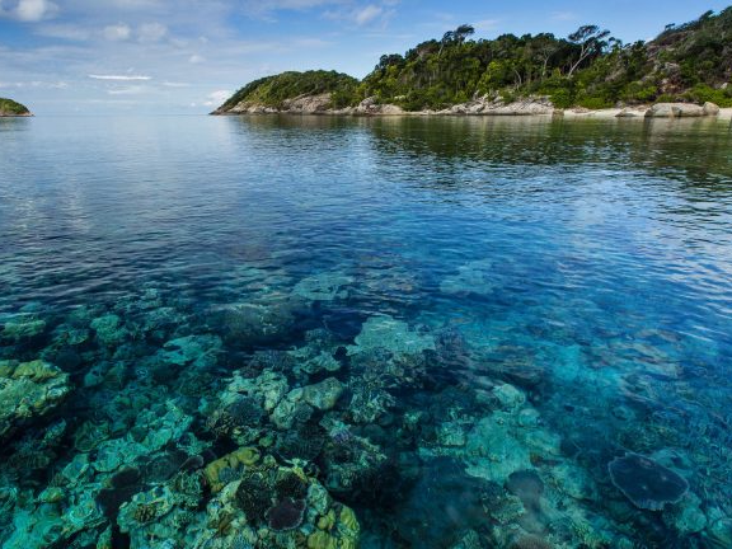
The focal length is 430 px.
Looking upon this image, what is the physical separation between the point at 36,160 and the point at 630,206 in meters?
81.8

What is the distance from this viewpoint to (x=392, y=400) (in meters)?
13.5

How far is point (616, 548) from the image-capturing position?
9.30 metres

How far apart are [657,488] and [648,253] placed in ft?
62.9

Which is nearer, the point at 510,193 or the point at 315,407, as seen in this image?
the point at 315,407

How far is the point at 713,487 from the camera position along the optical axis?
10.7 meters

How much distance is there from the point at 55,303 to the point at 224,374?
10461mm

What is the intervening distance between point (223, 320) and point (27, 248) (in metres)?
17.3

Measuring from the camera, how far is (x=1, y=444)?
11049 millimetres

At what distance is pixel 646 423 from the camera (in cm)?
1278

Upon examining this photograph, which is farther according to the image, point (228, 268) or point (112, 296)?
point (228, 268)

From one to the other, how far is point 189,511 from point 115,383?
6362 mm

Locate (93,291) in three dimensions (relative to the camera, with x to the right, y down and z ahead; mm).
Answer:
(-13302, 839, 20176)

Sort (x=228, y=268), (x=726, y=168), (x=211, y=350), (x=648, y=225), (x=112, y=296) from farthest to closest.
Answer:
(x=726, y=168), (x=648, y=225), (x=228, y=268), (x=112, y=296), (x=211, y=350)

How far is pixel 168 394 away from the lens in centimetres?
1351

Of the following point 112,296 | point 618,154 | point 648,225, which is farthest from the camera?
point 618,154

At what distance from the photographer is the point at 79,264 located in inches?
917

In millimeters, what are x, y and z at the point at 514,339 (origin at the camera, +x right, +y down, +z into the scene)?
(5680, 2535, 17020)

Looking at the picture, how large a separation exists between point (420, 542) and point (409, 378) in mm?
5810

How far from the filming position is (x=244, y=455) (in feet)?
36.3

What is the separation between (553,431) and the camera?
12485 millimetres

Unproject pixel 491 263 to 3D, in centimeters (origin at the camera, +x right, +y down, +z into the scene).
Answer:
(701, -61, 2480)

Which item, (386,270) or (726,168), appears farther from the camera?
(726,168)
